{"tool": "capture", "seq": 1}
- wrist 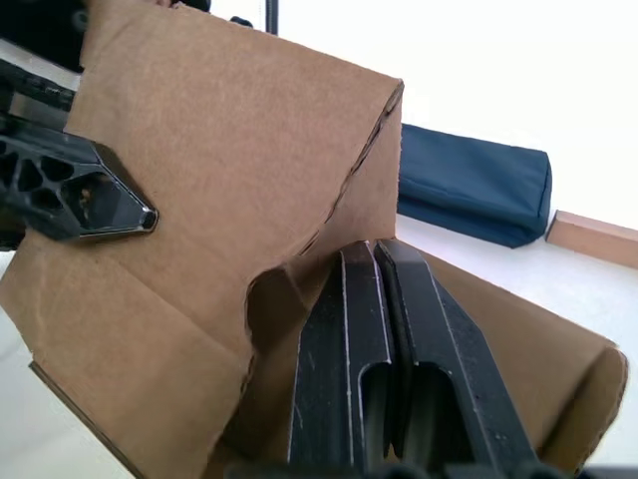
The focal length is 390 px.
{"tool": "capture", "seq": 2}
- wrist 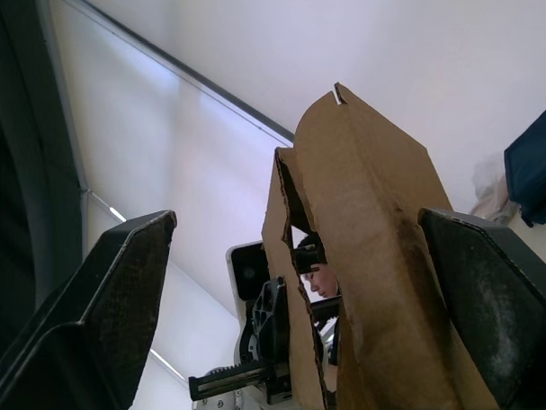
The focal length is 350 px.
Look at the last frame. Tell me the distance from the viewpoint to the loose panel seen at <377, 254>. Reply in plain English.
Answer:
It's about 9.0 cm away.
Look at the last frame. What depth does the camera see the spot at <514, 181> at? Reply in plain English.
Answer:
It's roughly 52.9 cm from the lens.
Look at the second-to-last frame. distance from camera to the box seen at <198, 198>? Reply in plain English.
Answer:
The box seen at <198, 198> sits about 9.4 cm away.
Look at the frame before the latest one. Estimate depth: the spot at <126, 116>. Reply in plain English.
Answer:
I'd estimate 10.6 cm.
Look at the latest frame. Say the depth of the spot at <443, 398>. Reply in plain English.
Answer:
I'd say 7.5 cm.
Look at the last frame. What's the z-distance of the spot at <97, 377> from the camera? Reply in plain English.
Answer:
The depth is 6.2 cm.
